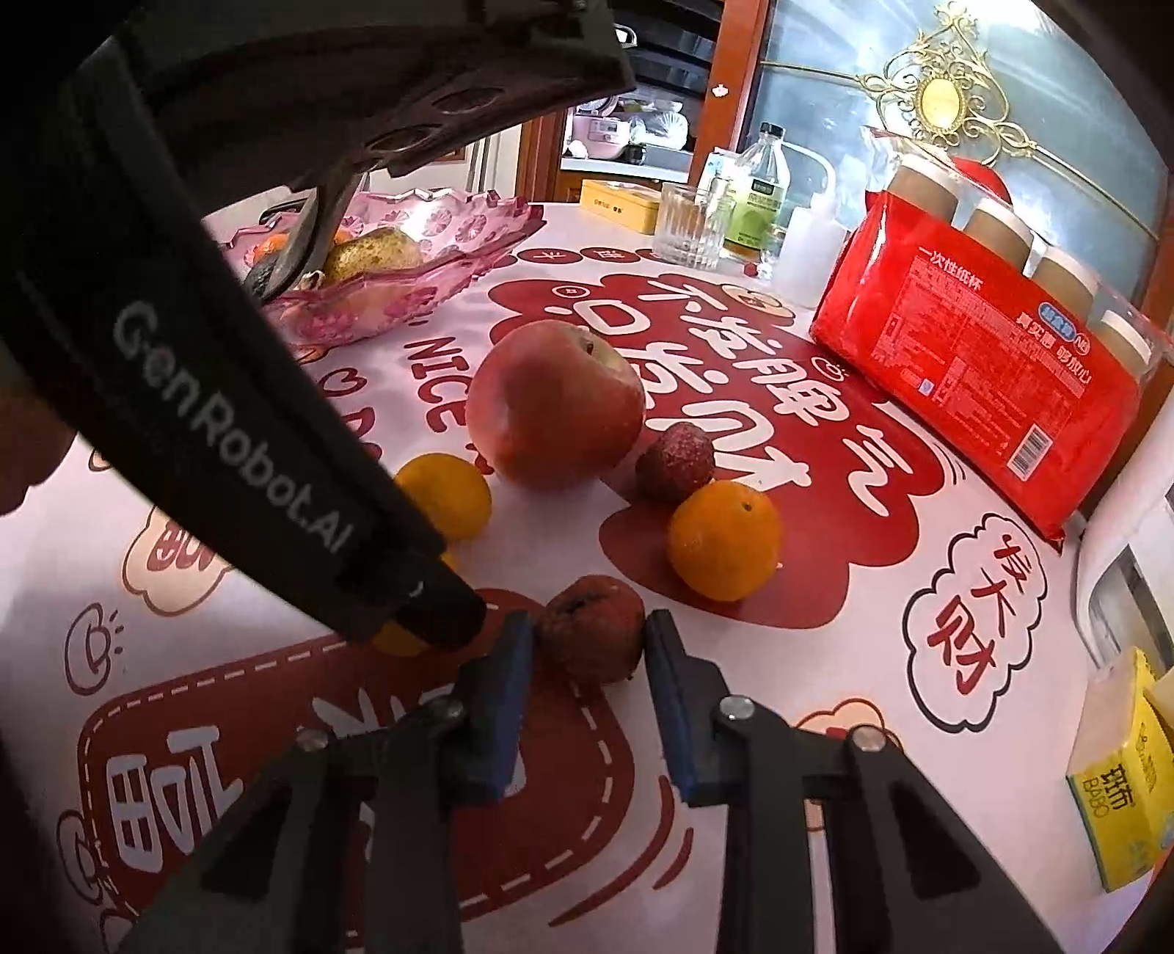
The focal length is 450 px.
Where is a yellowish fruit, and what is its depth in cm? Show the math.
Pixel: (727, 531)
Edge pixels: (685, 582), (768, 498)
Span in the image = sqrt((768 - 685)^2 + (582 - 498)^2) = 118 px
Physical span ≈ 3.9 cm
Depth = focal length * physical span / span in the image = 450 * 3.9 / 118 = 14.9 cm
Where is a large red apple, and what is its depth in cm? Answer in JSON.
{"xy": [556, 402], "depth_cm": 14.3}
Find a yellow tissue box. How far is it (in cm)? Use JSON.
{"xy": [629, 203], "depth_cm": 50.5}
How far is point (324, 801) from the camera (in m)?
0.05
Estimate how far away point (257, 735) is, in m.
0.10
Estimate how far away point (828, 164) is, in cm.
32.0
